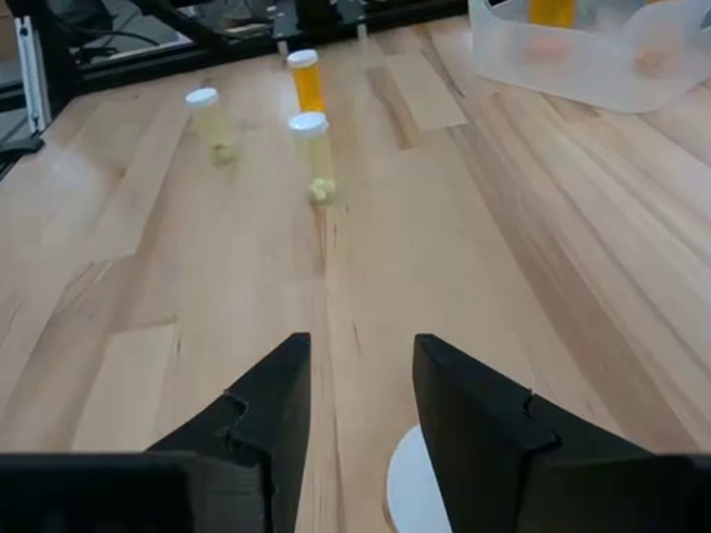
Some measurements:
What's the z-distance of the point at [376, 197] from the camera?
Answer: Approx. 13.9 inches
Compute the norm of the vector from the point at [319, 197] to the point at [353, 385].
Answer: Approx. 6.5 inches
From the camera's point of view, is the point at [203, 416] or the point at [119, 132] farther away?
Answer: The point at [119, 132]
